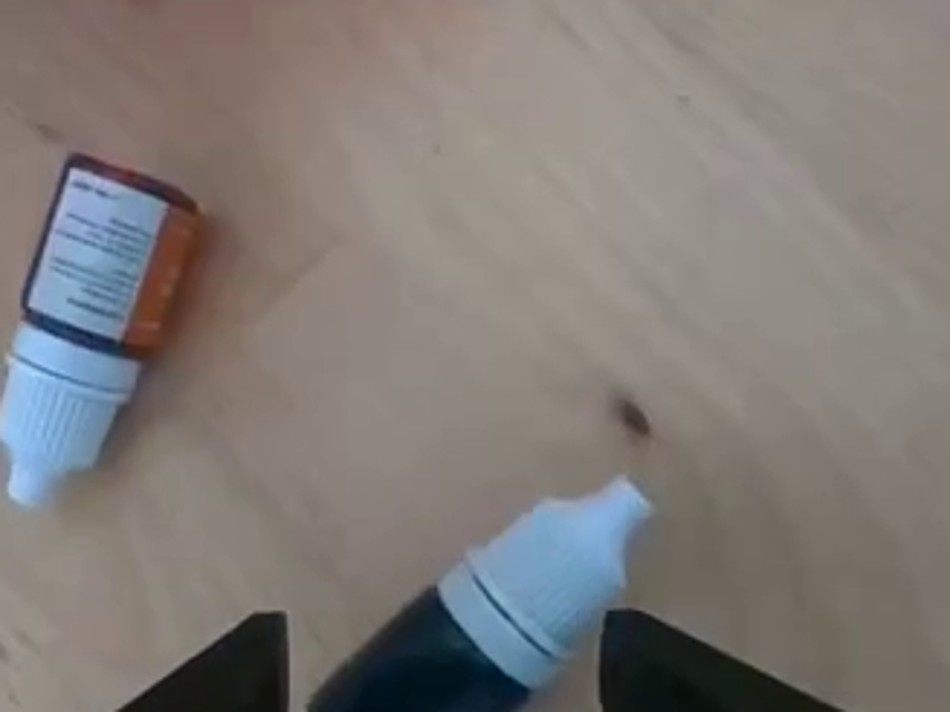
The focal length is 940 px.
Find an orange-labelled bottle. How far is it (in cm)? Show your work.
Position in the image: (91, 311)
Edges: (32, 504), (142, 175)
Size in the image = sqrt((142 - 32)**2 + (504 - 175)**2) = 347 px
Actual size ~ 5.0 cm
Distance = focal length * actual size / size in the image = 940 * 5.0 / 347 = 13.5 cm
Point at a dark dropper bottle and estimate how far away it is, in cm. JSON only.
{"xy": [470, 649], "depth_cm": 10.9}
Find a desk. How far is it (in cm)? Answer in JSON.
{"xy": [928, 285], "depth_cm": 11.0}
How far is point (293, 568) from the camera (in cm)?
13.5
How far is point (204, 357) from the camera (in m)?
0.14
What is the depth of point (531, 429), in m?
0.12
